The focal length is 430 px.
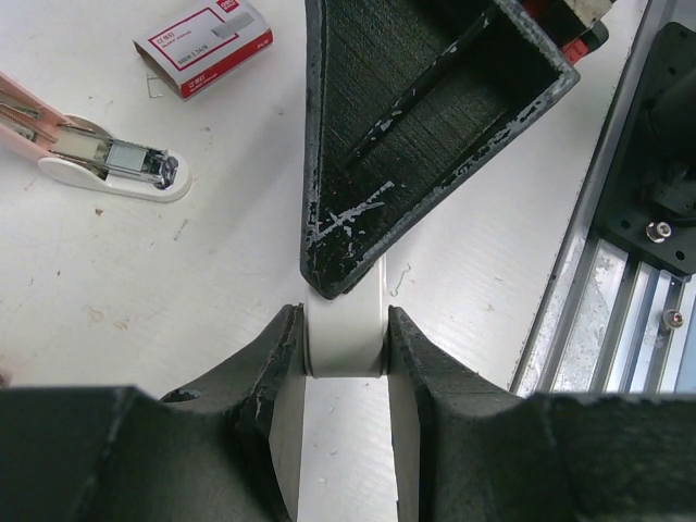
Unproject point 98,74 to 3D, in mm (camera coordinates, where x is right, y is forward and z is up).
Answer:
(-140, 237, 107)

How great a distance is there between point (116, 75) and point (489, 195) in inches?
8.93

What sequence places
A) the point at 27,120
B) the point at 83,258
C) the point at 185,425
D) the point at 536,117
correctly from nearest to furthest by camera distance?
the point at 185,425 → the point at 536,117 → the point at 27,120 → the point at 83,258

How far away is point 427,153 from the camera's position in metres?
0.11

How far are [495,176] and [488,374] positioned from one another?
0.12m

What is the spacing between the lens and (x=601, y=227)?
26.2 cm

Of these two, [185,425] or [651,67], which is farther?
[651,67]

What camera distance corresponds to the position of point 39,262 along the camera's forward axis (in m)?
0.20

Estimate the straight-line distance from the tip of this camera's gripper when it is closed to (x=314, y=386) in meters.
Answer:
0.08

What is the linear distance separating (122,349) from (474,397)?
0.18 meters

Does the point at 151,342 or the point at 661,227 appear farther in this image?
the point at 661,227

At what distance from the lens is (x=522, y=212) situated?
258 millimetres

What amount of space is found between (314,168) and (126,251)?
0.15 m

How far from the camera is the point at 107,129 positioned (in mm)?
212

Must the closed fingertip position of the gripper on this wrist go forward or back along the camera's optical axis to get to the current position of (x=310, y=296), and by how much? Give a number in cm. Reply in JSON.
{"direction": "back", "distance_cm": 2.6}

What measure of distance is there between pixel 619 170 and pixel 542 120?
0.06 m

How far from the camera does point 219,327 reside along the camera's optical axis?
0.21 meters

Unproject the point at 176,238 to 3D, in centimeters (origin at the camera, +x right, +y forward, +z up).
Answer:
(-8.8, 21.9, 1.4)

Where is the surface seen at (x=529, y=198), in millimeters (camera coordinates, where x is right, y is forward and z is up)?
(111, 262, 41)

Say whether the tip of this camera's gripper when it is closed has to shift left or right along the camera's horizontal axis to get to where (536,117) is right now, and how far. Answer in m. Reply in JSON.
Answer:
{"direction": "right", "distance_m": 0.042}

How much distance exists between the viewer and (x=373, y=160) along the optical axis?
0.355ft

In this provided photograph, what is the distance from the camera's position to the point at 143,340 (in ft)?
0.67

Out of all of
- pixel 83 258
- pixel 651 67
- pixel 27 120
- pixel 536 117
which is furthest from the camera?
pixel 651 67

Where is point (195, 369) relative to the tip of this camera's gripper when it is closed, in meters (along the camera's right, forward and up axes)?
(-0.073, 0.054, -0.032)

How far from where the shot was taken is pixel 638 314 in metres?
0.26

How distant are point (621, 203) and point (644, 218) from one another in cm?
1.7
